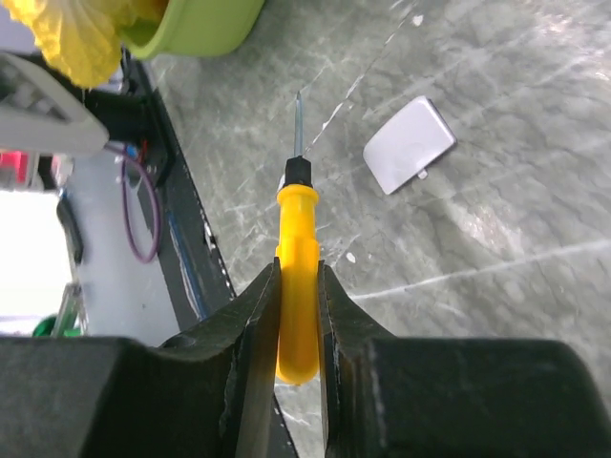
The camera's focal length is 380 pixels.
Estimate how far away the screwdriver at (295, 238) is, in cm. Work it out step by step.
Physical size: about 1.5 cm
Edge pixels: (279, 238), (315, 238)
Size in pixels = 315 - 279 = 36 px
Depth = focal length * physical size / size in pixels = 380 * 1.5 / 36 = 15.8 cm
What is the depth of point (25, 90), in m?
0.145
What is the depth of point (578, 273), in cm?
15.3
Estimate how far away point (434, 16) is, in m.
0.199
